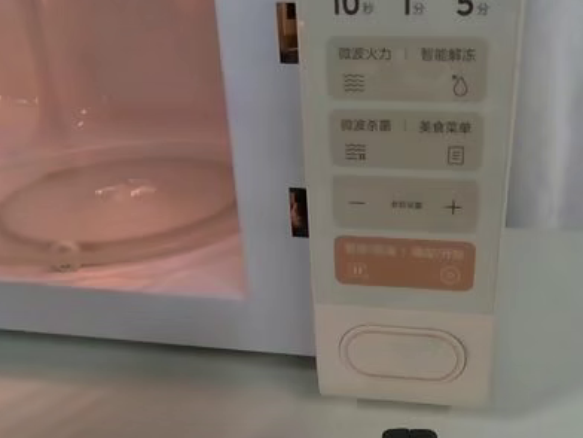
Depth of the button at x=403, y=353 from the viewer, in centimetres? Approximately 26.4 centimetres
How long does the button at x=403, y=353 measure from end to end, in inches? Approximately 2.2 inches
